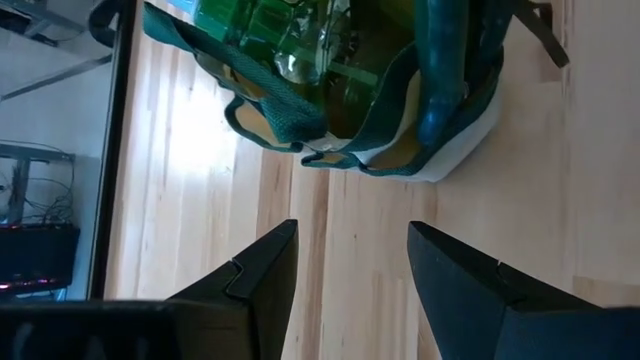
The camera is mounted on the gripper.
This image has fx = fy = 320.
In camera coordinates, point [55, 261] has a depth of 241.4 cm.
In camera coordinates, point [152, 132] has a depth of 48.3 cm.
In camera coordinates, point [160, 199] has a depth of 45.3 cm.
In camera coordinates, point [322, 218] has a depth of 30.7 cm.
